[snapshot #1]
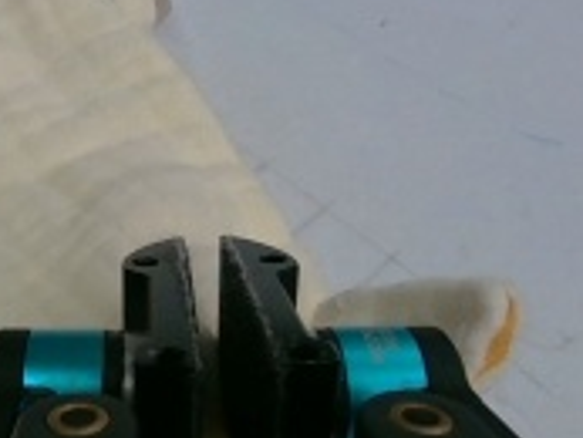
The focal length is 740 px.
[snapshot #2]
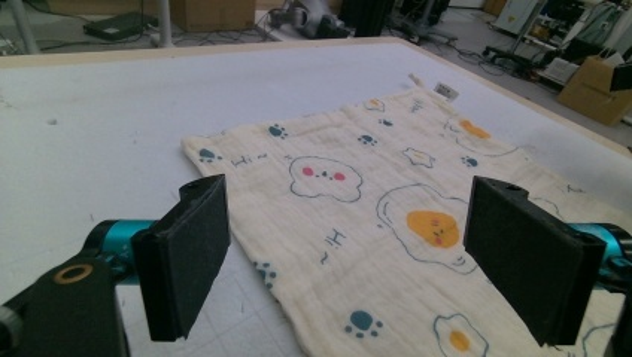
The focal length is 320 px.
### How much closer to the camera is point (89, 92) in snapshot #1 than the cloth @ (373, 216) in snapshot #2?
3.5 cm.

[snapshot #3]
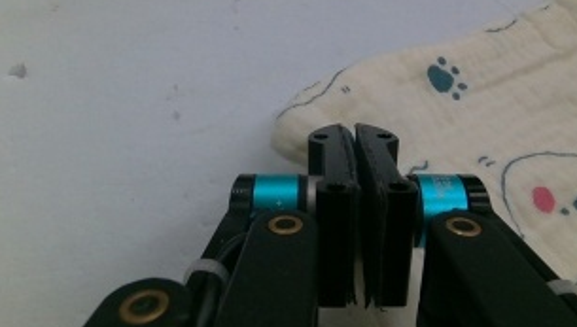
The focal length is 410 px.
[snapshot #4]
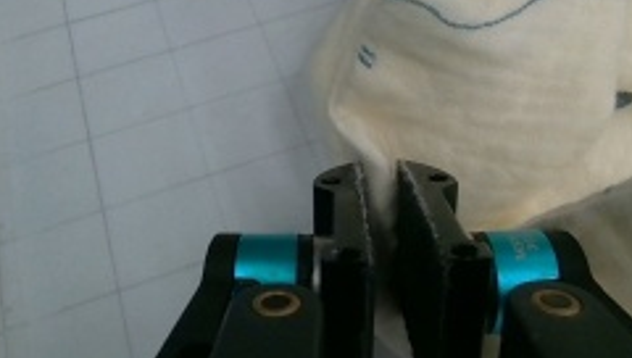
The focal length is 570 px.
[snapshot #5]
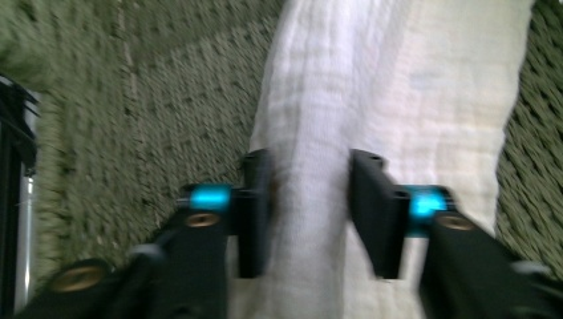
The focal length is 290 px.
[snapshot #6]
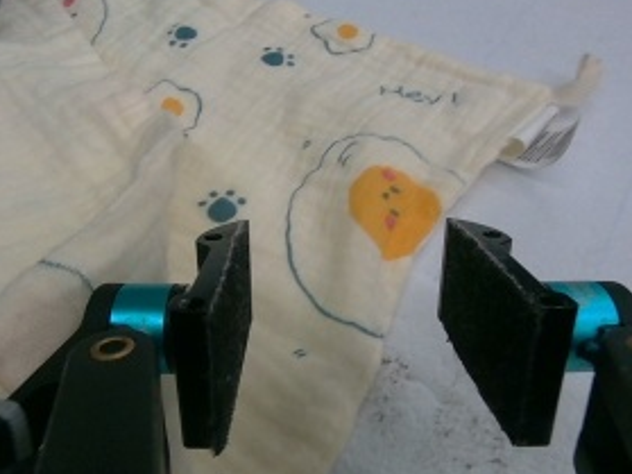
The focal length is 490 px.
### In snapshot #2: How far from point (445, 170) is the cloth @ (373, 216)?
10.3 cm.

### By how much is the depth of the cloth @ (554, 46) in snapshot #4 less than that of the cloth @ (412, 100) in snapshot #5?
2.1 cm.

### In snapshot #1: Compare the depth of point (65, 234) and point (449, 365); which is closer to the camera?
Point (449, 365).

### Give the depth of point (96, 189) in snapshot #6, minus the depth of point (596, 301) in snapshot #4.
10.4 cm.

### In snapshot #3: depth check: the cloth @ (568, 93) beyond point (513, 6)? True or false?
False.

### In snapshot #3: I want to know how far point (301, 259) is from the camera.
6.3 cm.

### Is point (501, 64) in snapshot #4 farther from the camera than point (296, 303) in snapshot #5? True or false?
True.

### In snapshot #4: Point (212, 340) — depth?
7.3 cm.

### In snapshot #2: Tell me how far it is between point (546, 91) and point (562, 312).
345.7 cm.

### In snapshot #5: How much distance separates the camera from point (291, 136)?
9.9 cm.

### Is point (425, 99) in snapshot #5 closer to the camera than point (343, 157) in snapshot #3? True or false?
False.

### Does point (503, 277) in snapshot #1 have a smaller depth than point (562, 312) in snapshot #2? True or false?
False.

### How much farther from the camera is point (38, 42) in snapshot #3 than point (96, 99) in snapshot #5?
3.3 cm.

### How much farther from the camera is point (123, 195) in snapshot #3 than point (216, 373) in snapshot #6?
5.6 cm.

